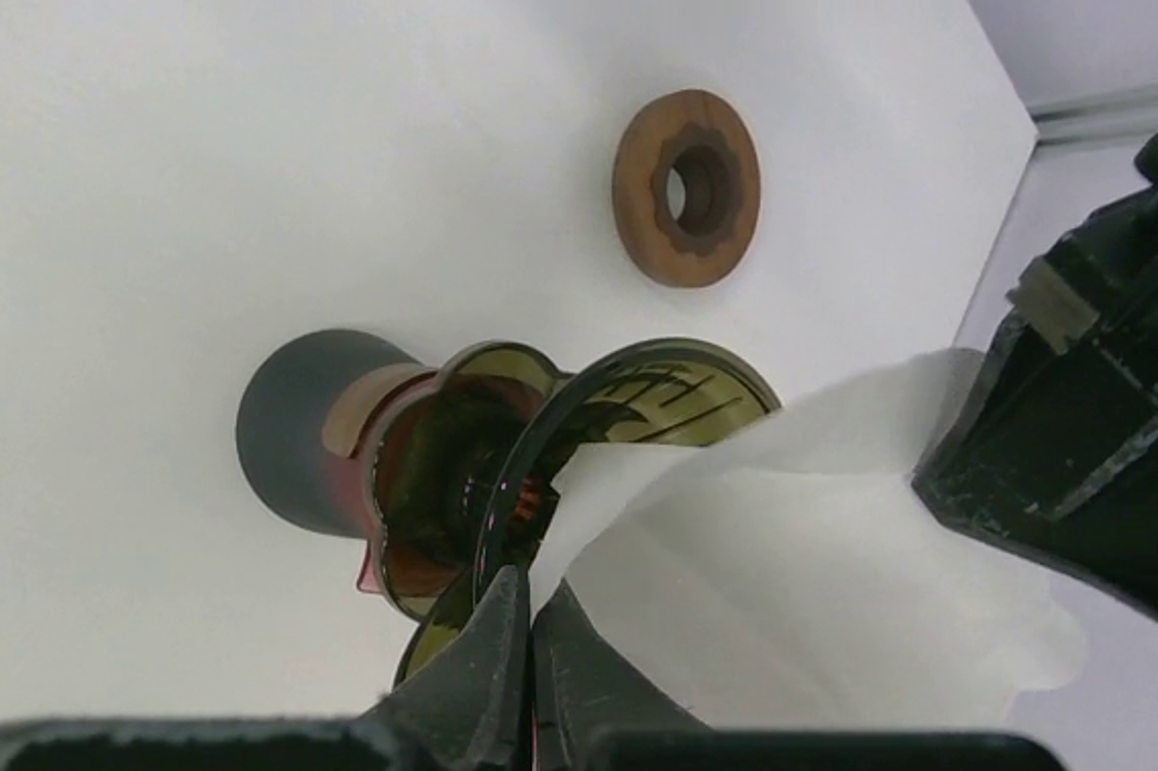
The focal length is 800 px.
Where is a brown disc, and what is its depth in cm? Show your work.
Position in the image: (688, 133)
Edges: (686, 90), (686, 286)
Size in pixels = 286 − 90 = 196 px
Real size ≈ 9.7 cm
Depth = focal length × real size ÷ size in pixels = 800 × 9.7 ÷ 196 = 39.6 cm
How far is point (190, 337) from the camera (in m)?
0.316
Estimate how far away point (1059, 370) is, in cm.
11.5
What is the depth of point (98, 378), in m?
0.300
